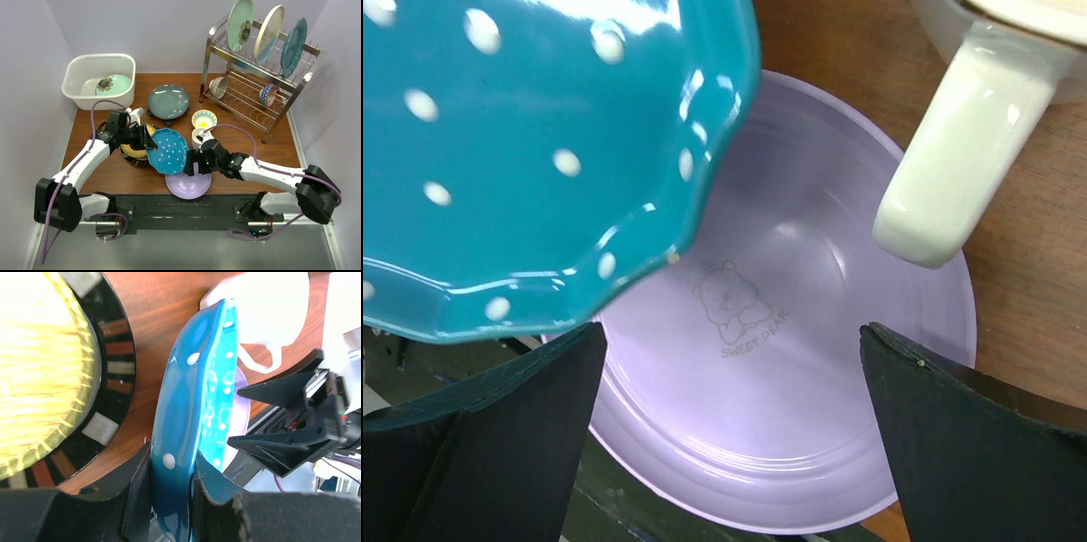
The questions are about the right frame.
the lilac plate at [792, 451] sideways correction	right: 29 mm
